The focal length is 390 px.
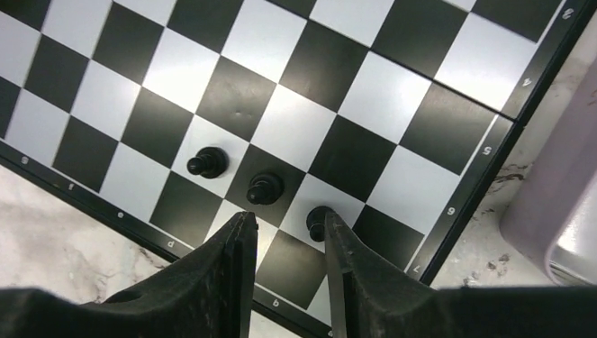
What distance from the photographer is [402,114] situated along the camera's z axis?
0.178 m

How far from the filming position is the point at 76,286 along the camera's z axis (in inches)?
9.43

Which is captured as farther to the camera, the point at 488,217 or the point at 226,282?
the point at 488,217

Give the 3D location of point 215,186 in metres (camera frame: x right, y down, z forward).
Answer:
(-0.042, 0.009, 0.198)

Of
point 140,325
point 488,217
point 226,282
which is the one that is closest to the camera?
point 140,325

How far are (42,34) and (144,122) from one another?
7.2 cm

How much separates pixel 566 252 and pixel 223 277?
0.176 metres

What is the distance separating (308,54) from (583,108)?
0.121m

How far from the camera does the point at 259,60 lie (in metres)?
0.186

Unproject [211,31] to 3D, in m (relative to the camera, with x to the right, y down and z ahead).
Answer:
(-0.042, -0.066, 0.189)

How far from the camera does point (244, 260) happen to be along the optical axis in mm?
116

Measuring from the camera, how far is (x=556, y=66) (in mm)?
165

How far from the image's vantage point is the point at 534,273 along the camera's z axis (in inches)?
7.56

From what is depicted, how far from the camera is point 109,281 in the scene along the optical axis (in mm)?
235

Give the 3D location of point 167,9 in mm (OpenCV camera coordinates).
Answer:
(-64, -78, 191)

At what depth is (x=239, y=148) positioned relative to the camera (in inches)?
7.61

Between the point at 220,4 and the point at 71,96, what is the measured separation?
0.307 feet

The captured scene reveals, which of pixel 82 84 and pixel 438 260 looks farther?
pixel 82 84

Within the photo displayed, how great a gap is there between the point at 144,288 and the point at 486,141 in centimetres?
15.4

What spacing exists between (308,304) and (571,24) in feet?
0.569

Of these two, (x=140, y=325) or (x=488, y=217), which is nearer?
(x=140, y=325)

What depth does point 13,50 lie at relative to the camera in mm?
209

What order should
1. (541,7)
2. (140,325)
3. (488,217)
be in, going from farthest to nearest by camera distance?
(488,217) > (541,7) > (140,325)
